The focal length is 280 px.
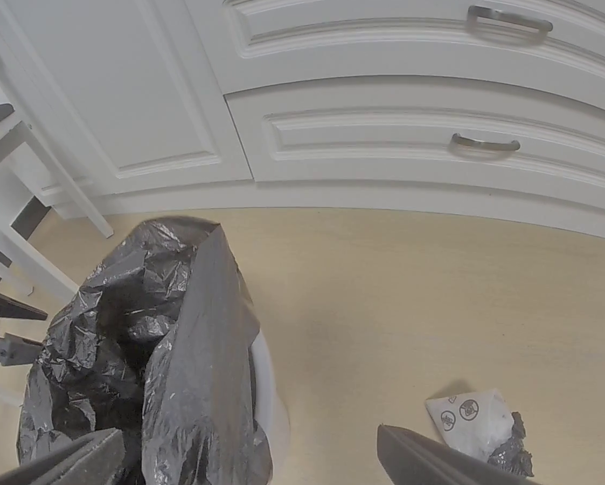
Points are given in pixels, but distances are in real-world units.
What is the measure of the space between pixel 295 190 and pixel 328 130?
0.15m

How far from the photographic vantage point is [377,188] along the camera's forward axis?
0.53 m

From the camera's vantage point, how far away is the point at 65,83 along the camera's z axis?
397 millimetres

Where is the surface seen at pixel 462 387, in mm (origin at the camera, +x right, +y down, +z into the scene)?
(229, 185, 336)

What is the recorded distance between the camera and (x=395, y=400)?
0.34m

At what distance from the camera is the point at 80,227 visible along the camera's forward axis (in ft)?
2.40

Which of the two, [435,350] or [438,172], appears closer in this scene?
[435,350]

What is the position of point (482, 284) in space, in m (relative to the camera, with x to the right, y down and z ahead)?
(0.302, 0.058, 0.436)

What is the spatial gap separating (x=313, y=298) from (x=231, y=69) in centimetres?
37.5

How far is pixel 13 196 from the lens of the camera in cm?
72.7

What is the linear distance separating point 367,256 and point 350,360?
0.19 metres

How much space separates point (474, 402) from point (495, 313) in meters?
0.18

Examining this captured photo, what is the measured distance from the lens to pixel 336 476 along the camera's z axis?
27.9 centimetres

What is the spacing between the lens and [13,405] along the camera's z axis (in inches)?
13.48

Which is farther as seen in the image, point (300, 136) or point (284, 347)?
point (300, 136)

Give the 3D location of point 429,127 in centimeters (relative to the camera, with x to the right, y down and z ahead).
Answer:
(19.4, -17.5, 41.1)

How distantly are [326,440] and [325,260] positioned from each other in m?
0.29

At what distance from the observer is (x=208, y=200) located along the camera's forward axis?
0.63 meters

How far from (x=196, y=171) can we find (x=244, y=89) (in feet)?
0.72

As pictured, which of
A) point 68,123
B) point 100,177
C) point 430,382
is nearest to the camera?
point 430,382

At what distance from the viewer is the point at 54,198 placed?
26.87 inches

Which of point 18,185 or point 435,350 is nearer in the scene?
point 435,350

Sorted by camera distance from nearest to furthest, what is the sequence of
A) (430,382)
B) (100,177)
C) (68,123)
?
(430,382)
(68,123)
(100,177)
